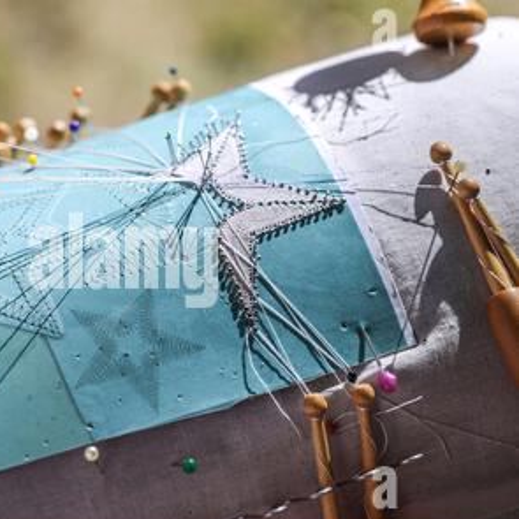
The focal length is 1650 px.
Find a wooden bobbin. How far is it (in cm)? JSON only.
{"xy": [470, 220], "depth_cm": 48.5}
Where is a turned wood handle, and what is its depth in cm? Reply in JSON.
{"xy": [366, 451], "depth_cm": 48.1}
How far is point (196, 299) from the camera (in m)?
0.490
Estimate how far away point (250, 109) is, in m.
0.534
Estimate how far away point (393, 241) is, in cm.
49.2
